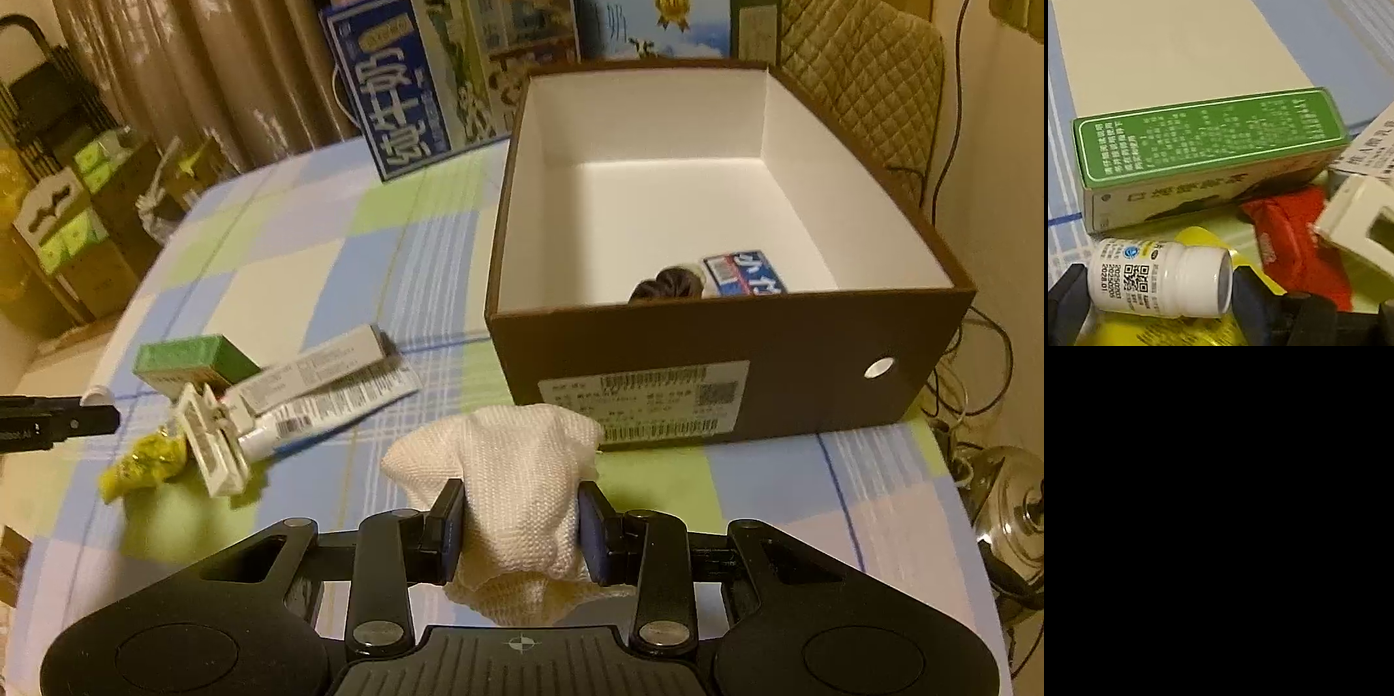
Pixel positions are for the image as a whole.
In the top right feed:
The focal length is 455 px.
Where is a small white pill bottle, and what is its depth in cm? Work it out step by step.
Position in the image: (1158, 280)
Edge pixels: (1159, 317), (1161, 241)
Apparent span = √((1161 − 1159)² + (317 − 241)²) = 76 px
Physical span ≈ 2.6 cm
Depth = focal length × physical span / apparent span = 455 × 2.6 / 76 = 15.6 cm
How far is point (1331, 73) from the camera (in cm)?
28.5
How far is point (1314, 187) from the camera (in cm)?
21.4
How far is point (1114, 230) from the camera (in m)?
0.209
